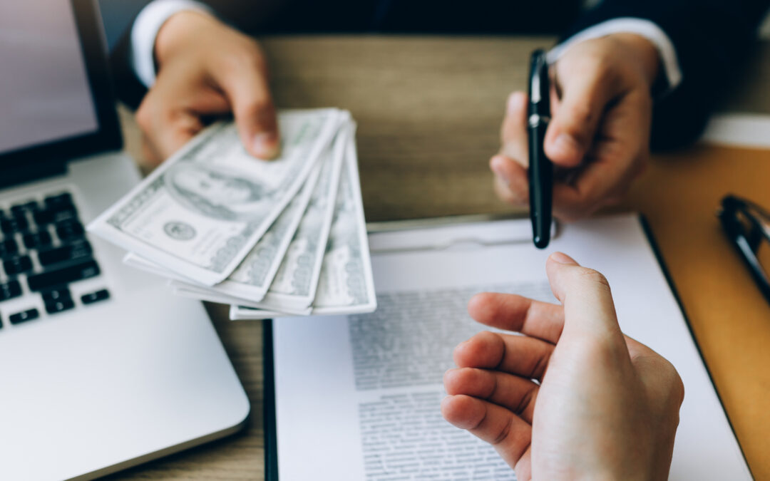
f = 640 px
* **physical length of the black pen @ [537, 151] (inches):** 4.4
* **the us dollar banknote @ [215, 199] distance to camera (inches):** 14.4
